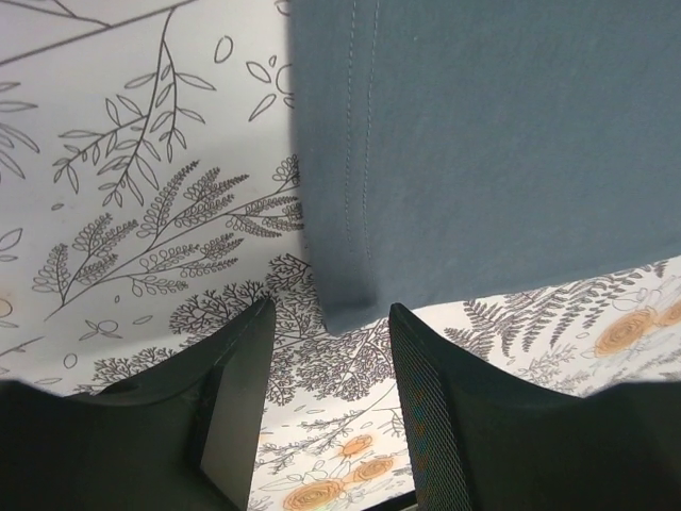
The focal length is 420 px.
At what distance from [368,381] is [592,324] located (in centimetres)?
13.3

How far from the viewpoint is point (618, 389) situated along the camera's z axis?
0.111 ft

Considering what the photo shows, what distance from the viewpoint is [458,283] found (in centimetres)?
17.3

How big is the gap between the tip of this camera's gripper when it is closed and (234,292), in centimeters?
3.3

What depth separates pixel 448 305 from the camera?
181 mm

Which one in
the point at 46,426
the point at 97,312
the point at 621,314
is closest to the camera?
the point at 46,426

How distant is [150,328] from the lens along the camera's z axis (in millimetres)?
141

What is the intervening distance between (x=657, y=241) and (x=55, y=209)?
0.803 feet

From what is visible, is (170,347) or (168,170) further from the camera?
(170,347)

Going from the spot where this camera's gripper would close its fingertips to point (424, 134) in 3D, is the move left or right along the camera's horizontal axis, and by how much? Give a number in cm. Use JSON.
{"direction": "right", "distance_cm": 2.9}

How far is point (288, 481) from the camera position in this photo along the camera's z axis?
0.787 ft

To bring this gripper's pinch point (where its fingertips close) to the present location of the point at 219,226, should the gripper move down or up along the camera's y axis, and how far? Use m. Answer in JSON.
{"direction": "up", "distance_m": 0.028}

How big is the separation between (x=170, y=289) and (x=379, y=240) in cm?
7.1

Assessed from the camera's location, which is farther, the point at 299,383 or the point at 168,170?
the point at 299,383

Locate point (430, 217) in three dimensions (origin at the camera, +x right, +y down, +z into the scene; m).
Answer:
(0.034, -0.015, 0.146)

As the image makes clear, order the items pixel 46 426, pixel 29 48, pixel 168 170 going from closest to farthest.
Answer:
pixel 46 426 < pixel 29 48 < pixel 168 170

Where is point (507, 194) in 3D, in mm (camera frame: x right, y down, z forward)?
(63, -24, 150)

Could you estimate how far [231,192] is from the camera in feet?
0.390

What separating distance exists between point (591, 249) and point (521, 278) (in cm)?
3.5

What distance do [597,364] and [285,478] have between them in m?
0.208

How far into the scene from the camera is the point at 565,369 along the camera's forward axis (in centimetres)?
25.6

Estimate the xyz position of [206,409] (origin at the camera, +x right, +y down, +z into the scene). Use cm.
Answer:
(-2.2, 2.7, 7.4)

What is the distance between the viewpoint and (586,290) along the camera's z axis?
206mm

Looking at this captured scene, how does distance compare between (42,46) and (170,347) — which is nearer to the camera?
(42,46)

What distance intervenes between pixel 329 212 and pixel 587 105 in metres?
0.093

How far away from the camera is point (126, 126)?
100 mm

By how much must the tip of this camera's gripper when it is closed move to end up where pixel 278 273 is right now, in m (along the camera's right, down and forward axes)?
(-0.017, -0.013, -0.007)
